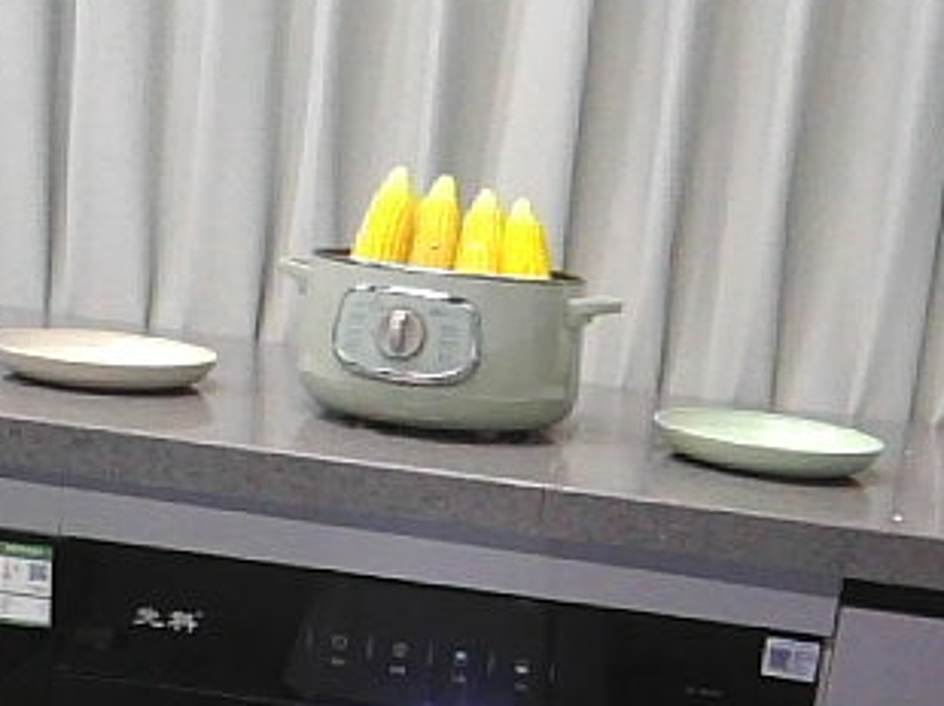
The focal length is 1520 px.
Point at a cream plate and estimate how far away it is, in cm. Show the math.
Pixel: (838, 454)
Edge pixels: (660, 425), (870, 460)
Span in pixels = sqrt((870 - 660)**2 + (460 - 425)**2) = 213 px
Real span ~ 17.3 cm
Depth = focal length * real span / span in pixels = 1520 * 17.3 / 213 = 123.5 cm
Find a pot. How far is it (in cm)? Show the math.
Pixel: (400, 345)
Edge pixels: (292, 329), (577, 360)
Span in pixels = sqrt((577 - 292)**2 + (360 - 329)**2) = 287 px
Real span ~ 23.9 cm
Depth = focal length * real span / span in pixels = 1520 * 23.9 / 287 = 126.6 cm
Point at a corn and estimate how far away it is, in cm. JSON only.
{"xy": [394, 208], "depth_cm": 133.4}
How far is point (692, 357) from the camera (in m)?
1.722
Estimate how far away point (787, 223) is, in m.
1.655
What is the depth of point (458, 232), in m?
1.378
